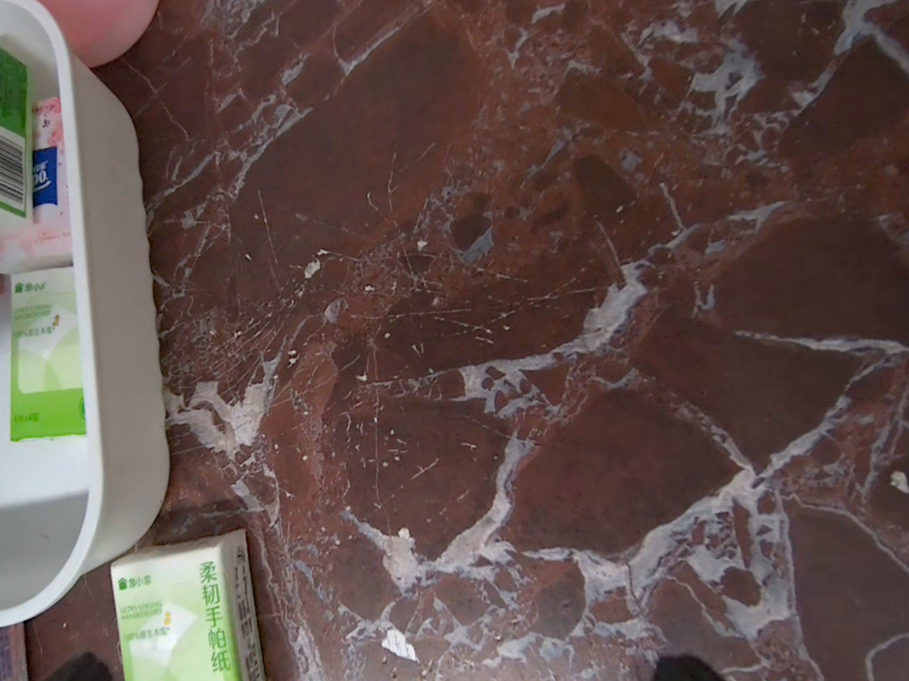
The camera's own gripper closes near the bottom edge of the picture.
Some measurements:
Query: can u tell if the barcode at (3, 149) is left or right of gripper
Answer in a sentence.
Result: To bring the tool in line with the barcode at (3, 149), nudge it left.
Query: What is the Euclidean distance from the gripper fingertips to the green packet at (183, 590)? Report lengths in inches. Answer in a sentence.
Result: From the end effector fingertips to the green packet at (183, 590) it is 6.5in.
Query: how far till the fingertips are even with the barcode at (3, 149)
Report lengths in inches. Answer in a sentence.
Result: Along the gripper's pointing direction, the barcode at (3, 149) lies ahead of the fingertips by 7.6in.
